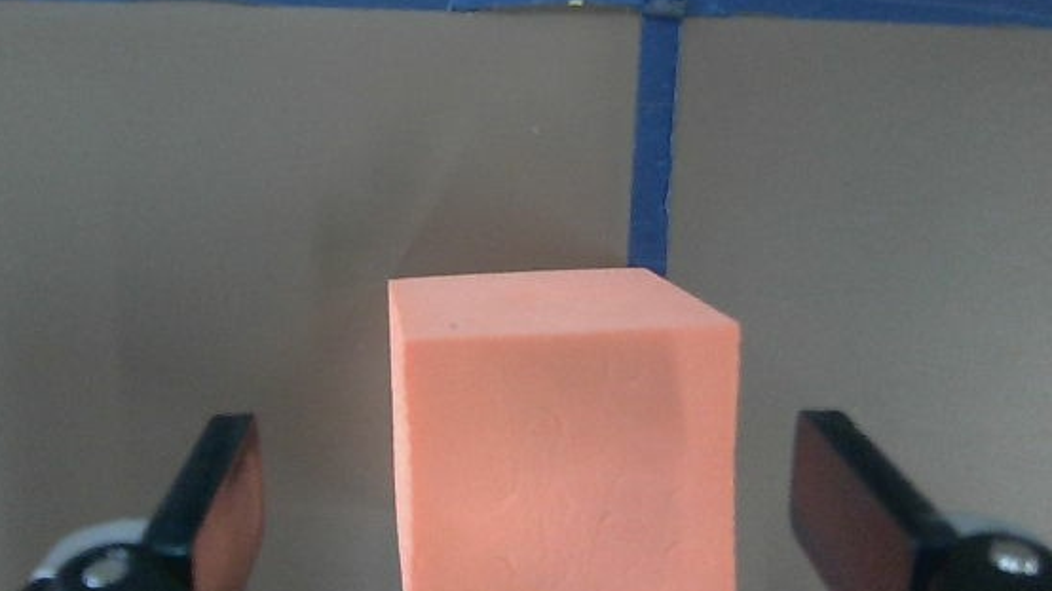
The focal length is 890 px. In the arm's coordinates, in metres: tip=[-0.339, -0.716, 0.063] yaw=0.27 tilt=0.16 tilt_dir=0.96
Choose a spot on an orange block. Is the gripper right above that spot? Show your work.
Orange block: pixel (564, 400)
Going straight down, the gripper lands at: (523, 436)
Offset right in the picture ≈ 0.007 m
Offset up in the picture ≈ 0.007 m
Picture right, in the arm's axes = (cos(yaw), sin(yaw)) = (cos(0.27), sin(0.27)) = (0.964, 0.267)
Picture up, in the arm's axes = (-sin(yaw), cos(yaw)) = (-0.267, 0.964)
Move = offset right × picture right + offset up × picture up = 0.007 × (0.964, 0.267) + 0.007 × (-0.267, 0.964) = (0.005, 0.009) m
Goal = tip + move = (-0.339, -0.716) + (0.005, 0.009) = (-0.334, -0.707) m
Distance to move = √(0.005² + 0.009²) = 0.010 m
Lined up (within 0.02 m)? 0.010 < 0.02, so yes
